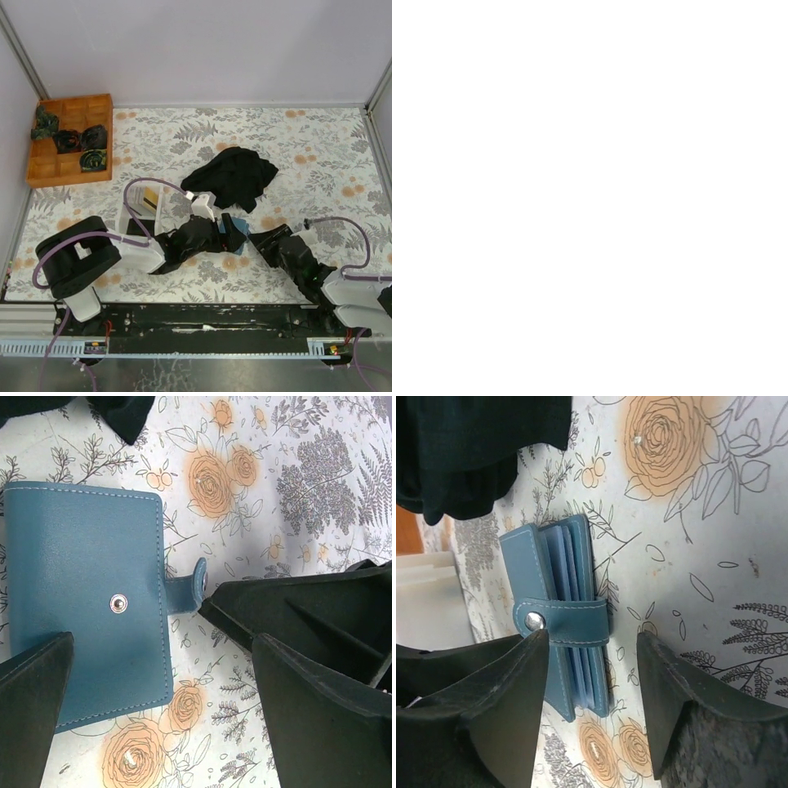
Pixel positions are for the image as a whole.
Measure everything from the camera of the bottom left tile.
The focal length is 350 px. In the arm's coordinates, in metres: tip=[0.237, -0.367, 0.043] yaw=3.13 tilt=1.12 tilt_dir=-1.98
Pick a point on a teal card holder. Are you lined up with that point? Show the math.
Teal card holder: at (81, 588)
Going straight down, the gripper lands at: (136, 638)
Offset right in the image ≈ -0.028 m
Offset up in the image ≈ 0.022 m
Image right, in the arm's axes = (cos(yaw), sin(yaw)) = (cos(3.13), sin(3.13)) = (-1.000, 0.012)
Image up, in the arm's axes = (-sin(yaw), cos(yaw)) = (-0.012, -1.000)
Move = offset right * image right + offset up * image up = -0.028 * (-1.000, 0.012) + 0.022 * (-0.012, -1.000) = (0.028, -0.022) m
Target = tip + move = (0.237, -0.367) + (0.028, -0.022) = (0.265, -0.389) m
Distance to move = sqrt(0.028^2 + (-0.022)^2) = 0.036 m
Lined up (within 0.02 m)? 0.036 >= 0.02, so no
